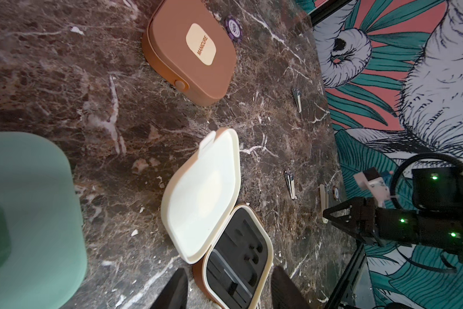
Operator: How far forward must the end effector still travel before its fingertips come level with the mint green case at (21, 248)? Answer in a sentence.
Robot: The fingertips would come level with the mint green case at (21, 248) after a forward move of 1.8cm.
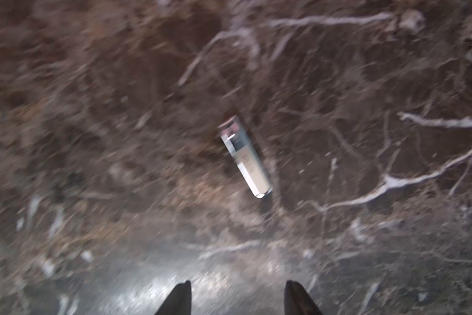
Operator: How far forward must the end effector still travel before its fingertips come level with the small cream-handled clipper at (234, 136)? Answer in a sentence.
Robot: The fingertips would come level with the small cream-handled clipper at (234, 136) after a forward move of 7.7cm.
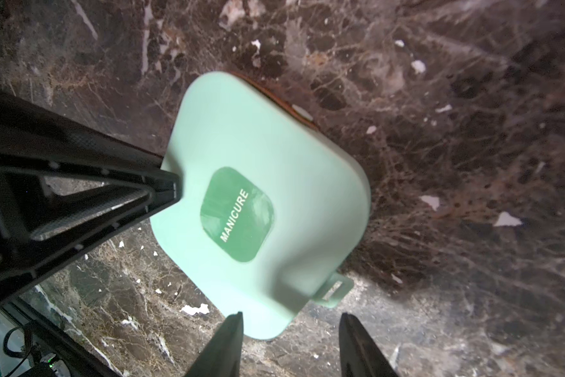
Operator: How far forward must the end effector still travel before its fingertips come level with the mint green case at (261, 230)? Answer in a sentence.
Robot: The fingertips would come level with the mint green case at (261, 230) after a forward move of 2.5cm.
